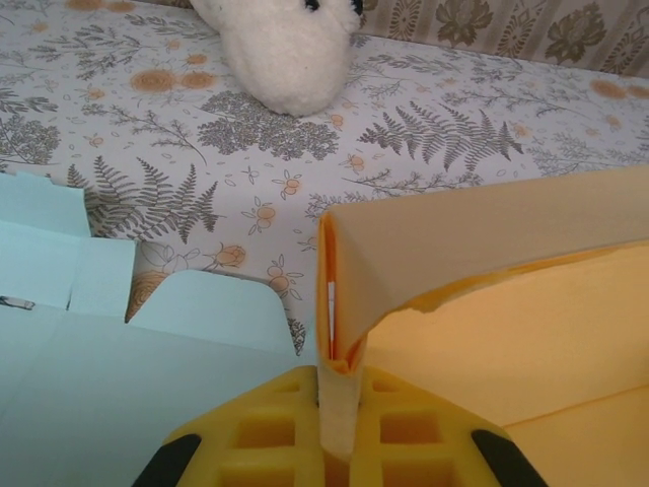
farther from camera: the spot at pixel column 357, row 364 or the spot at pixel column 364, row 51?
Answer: spot at pixel column 364, row 51
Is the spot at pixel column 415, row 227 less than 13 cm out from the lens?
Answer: Yes.
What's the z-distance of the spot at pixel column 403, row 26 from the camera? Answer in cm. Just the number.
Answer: 50.0
